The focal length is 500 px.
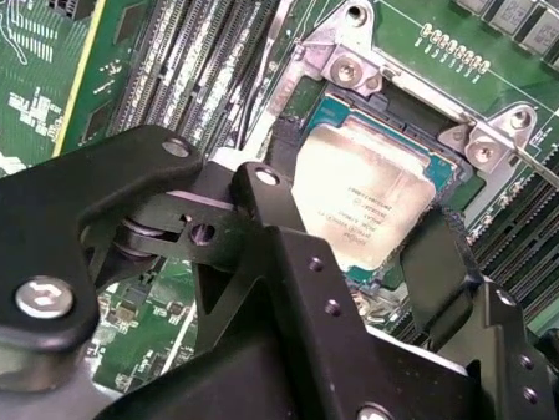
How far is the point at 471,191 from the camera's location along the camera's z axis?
0.15 m

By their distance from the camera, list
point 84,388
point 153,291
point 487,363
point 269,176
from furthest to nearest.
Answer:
point 153,291 > point 269,176 > point 487,363 > point 84,388

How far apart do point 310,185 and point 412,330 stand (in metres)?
0.07

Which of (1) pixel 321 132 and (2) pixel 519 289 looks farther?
(2) pixel 519 289

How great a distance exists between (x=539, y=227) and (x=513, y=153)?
0.096ft

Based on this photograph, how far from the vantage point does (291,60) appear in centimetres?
13.8

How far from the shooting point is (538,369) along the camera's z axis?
0.290ft

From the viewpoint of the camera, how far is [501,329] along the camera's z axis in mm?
95

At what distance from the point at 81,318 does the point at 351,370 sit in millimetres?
36

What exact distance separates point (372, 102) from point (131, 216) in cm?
7.5

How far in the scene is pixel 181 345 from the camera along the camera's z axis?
206 millimetres

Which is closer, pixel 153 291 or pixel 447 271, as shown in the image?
pixel 447 271

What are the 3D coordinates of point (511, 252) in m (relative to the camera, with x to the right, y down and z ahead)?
(0.078, 0.014, 0.160)

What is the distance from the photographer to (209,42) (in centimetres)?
13.9

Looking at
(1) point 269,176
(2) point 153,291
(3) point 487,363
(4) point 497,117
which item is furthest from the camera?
(2) point 153,291

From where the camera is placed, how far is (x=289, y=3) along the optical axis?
0.13 meters

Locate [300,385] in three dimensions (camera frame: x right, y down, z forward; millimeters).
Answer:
(3, 24, 67)

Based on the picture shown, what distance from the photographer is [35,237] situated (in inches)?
2.78

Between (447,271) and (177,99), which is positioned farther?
(177,99)

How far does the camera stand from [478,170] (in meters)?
0.15

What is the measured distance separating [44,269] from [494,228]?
13.5 cm

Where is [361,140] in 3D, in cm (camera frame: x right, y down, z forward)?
(2.4, -2.0, 14.0)

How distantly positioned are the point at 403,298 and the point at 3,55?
0.15m
